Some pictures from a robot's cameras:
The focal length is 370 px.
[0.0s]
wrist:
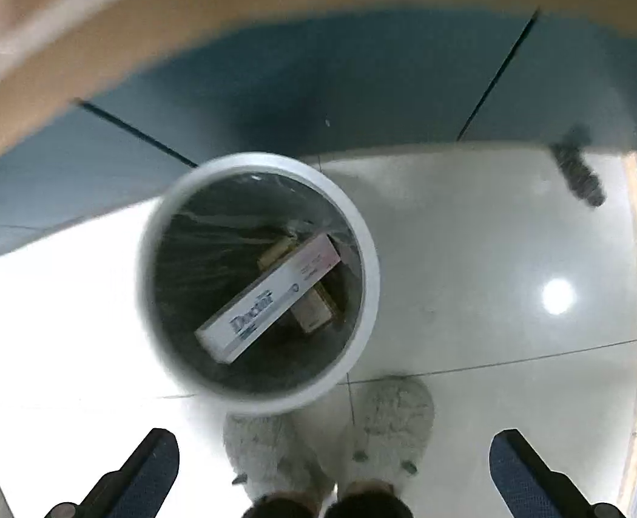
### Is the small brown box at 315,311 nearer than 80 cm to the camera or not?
Yes

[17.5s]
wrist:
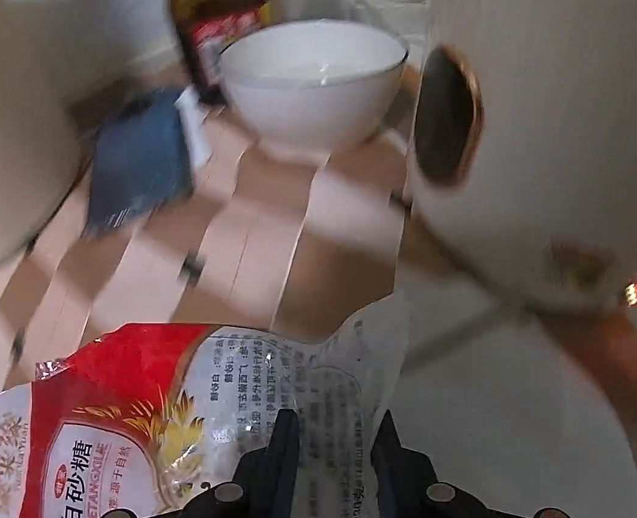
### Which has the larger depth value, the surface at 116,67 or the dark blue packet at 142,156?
The surface at 116,67

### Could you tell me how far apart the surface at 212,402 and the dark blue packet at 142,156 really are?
15.4 cm

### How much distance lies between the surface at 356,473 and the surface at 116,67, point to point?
33.2 cm

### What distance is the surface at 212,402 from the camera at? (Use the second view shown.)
11.4 cm

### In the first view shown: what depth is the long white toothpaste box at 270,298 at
40.8 cm

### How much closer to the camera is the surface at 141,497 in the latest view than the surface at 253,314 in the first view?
29.3 cm

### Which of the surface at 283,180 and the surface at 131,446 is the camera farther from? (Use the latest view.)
The surface at 283,180

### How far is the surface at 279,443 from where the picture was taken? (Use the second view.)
9.5 cm

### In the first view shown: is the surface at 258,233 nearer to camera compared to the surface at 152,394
Yes

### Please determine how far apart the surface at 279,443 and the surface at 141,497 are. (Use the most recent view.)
5.7 cm

